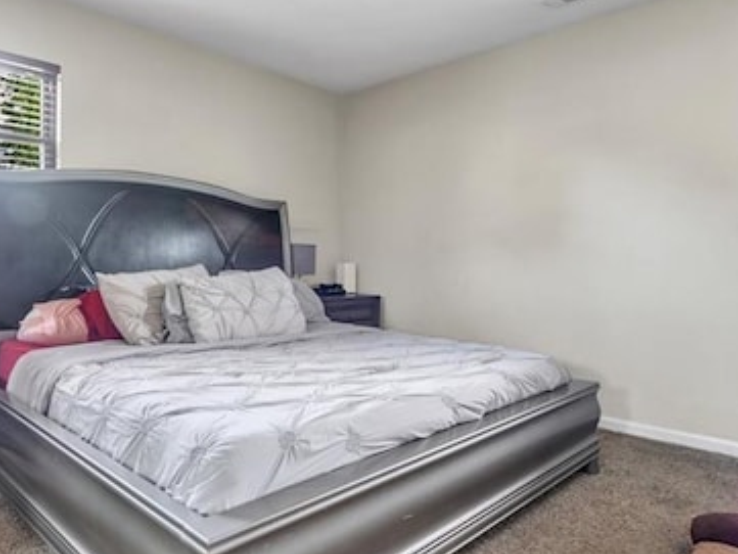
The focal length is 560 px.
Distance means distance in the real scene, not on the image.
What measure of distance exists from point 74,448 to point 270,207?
2.83m

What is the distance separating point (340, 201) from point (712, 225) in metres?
2.92

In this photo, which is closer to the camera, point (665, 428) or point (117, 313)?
point (117, 313)

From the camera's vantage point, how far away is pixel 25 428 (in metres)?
1.94

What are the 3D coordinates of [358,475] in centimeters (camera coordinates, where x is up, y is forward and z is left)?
(-55, 154, 3)

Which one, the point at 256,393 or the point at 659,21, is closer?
the point at 256,393

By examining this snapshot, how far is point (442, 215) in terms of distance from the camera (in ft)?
14.5

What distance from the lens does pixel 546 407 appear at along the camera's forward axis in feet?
7.81

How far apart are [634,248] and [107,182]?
10.6 feet

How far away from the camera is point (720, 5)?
3.22 meters

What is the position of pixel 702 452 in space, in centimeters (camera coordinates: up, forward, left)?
(-96, 320, -180)

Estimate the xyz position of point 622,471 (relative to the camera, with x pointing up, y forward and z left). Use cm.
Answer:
(-96, 286, -123)

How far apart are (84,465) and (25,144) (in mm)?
2414

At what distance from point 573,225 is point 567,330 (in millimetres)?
680

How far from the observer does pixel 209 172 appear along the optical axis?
4090 millimetres

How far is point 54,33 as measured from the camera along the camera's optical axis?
325cm

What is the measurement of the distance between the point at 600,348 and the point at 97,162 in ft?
11.1

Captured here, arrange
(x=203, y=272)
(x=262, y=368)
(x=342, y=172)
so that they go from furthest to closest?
(x=342, y=172) → (x=203, y=272) → (x=262, y=368)

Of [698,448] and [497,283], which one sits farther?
[497,283]

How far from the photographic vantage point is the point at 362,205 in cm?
499

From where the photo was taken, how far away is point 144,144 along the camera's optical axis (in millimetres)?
3677

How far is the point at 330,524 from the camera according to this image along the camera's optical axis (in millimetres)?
1431

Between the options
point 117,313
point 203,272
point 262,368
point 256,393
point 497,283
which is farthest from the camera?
point 497,283
